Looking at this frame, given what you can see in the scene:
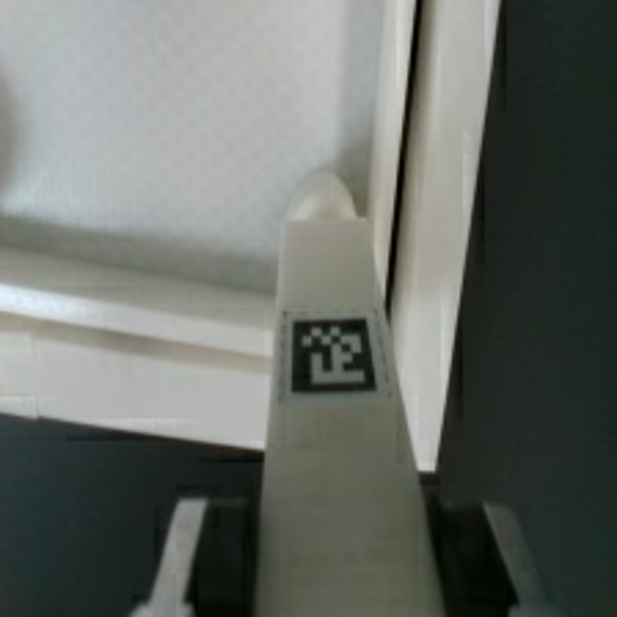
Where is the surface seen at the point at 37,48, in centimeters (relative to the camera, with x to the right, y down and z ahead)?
(-11.3, -5.9, 17.8)

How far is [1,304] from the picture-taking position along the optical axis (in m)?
0.17

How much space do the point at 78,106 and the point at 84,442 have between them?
0.09 metres

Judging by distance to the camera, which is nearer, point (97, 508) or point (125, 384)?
point (125, 384)

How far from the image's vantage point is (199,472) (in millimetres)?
222

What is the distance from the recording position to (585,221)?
0.20m

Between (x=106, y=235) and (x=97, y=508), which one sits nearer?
(x=106, y=235)

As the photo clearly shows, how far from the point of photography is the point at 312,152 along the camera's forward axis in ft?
0.62

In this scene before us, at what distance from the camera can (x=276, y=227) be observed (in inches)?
7.64

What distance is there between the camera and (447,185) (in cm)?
16.5

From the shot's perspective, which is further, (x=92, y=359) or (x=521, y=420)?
(x=521, y=420)

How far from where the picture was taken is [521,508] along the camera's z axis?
0.749 feet

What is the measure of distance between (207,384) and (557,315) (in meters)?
0.16

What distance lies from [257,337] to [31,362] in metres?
0.09

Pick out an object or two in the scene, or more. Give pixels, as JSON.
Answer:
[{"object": "held leg", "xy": [331, 387]}]

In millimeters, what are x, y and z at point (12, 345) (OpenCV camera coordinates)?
(-120, 9, 175)

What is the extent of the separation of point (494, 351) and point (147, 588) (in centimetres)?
19.4

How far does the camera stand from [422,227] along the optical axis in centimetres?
16.9
